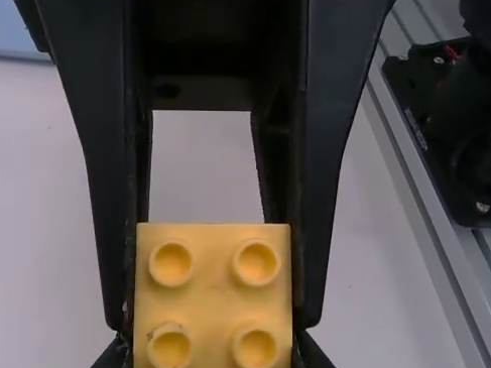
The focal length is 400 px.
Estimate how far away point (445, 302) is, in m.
0.301
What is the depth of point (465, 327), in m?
0.287
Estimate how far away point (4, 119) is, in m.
0.353
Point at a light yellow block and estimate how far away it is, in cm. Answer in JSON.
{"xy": [213, 323], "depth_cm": 7.8}
